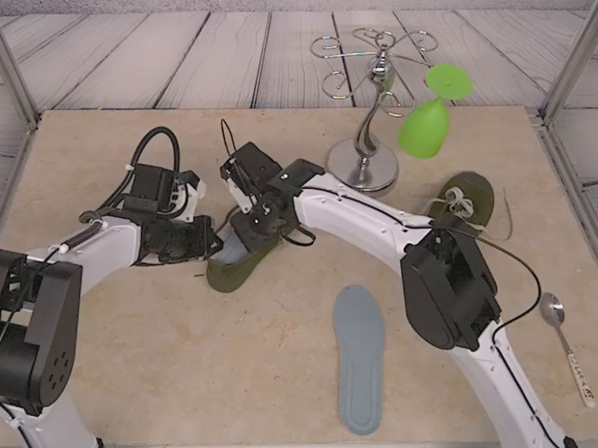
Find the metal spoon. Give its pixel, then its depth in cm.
(587, 396), 82.8 cm
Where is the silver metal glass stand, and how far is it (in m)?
(372, 62), 0.924 m
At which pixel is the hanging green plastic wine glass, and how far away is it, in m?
(423, 128), 0.966 m
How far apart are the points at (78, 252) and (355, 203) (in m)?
0.32
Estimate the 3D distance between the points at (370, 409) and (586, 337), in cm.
38.4
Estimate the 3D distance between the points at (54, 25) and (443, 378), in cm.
95.7
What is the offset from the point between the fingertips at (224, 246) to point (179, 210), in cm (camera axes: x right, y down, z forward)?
-6.4, -7.3, -9.6
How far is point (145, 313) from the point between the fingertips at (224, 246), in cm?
17.4
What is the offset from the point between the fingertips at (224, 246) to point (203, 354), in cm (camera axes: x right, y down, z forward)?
-2.9, 16.4, -6.3
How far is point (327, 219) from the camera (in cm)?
68.8
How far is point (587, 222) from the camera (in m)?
1.08
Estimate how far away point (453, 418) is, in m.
0.82
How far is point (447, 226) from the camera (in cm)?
60.4
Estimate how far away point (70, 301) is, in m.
0.50
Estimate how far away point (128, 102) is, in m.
1.27
